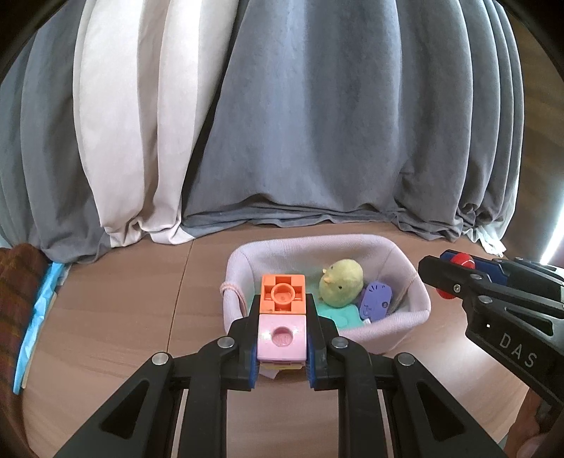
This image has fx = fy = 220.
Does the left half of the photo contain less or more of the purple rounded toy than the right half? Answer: less
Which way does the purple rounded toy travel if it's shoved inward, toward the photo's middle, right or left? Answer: left
